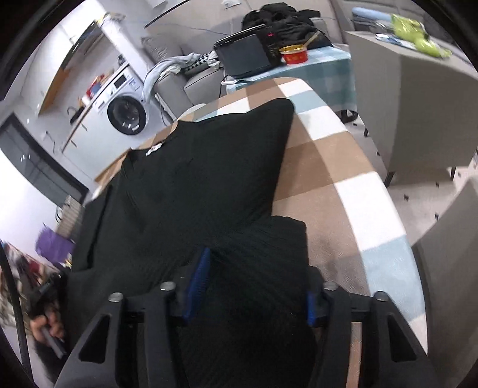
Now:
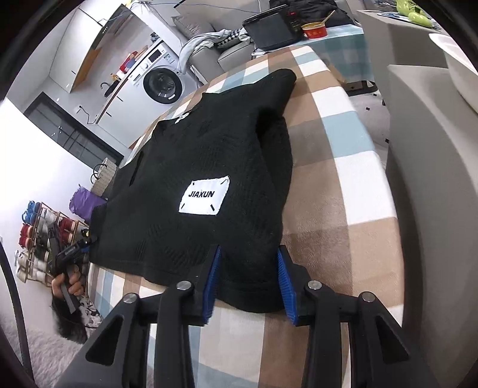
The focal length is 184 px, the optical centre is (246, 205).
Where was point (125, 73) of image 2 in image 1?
[91, 99]
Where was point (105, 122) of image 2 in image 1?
[70, 151]
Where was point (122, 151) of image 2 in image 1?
[87, 183]
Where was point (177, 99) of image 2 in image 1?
[141, 130]
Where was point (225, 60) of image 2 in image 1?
[192, 88]
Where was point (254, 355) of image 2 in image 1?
out of view
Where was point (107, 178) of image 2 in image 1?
[71, 219]
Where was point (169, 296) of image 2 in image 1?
on the gripper
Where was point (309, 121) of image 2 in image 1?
[345, 254]
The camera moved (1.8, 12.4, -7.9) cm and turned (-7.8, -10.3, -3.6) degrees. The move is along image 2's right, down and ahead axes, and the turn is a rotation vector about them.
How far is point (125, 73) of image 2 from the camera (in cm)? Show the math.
In image 1: (91, 99)
Lens distortion: too large to triangulate
Estimated depth ≈ 140.7 cm
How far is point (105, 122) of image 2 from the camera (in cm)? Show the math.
In image 1: (70, 151)
Lens distortion: too large to triangulate
Estimated depth ≈ 201.5 cm
